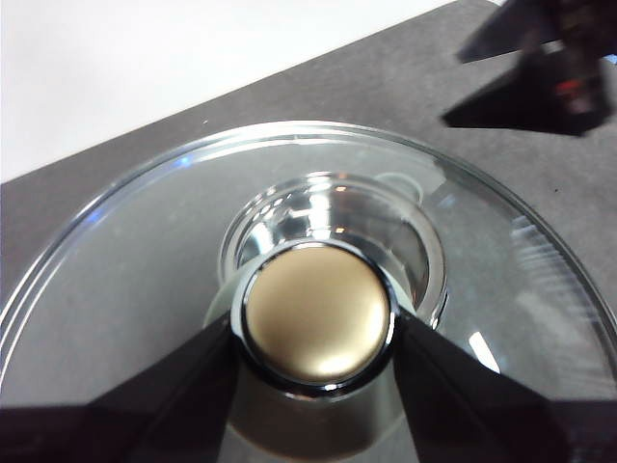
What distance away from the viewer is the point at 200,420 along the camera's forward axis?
95 mm

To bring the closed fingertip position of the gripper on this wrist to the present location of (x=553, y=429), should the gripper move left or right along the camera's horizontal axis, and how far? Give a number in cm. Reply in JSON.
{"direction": "right", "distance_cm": 3.0}

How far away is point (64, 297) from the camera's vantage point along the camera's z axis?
60.3 cm

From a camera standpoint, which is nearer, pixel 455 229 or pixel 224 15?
pixel 455 229

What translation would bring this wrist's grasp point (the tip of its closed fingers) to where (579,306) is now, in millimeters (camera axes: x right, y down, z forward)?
(146, 14, 111)

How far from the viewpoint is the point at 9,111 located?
2.188 ft

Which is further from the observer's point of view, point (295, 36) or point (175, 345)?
point (295, 36)

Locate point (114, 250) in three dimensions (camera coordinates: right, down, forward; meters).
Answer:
(-0.298, 0.027, 0.651)

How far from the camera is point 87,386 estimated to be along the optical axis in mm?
524

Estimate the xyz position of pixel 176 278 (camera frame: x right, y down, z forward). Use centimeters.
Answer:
(-19.5, 6.5, 61.6)

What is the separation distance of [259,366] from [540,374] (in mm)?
515

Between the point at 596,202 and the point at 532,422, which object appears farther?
the point at 596,202

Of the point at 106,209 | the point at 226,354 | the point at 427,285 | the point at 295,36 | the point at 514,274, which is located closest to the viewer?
the point at 226,354

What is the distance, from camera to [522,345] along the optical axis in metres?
0.54

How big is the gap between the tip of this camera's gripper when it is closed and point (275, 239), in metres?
0.38

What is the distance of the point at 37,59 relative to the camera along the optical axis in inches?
25.30

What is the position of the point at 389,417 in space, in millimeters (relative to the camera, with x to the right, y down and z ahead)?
(20, 50, 118)

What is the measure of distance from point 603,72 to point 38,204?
774 mm

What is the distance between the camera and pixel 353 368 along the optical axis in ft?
0.32

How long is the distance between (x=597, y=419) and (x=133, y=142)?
0.85 metres

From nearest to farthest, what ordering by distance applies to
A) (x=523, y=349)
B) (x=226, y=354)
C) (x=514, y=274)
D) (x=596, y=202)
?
(x=226, y=354) → (x=523, y=349) → (x=514, y=274) → (x=596, y=202)

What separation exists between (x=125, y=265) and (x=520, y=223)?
0.54 meters

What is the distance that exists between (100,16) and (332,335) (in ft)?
2.38

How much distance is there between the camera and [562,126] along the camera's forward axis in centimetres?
24.5

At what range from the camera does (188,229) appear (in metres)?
0.67

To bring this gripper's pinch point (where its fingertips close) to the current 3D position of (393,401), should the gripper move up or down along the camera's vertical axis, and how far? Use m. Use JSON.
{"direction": "down", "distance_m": 0.019}

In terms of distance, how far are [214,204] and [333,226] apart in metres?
0.24
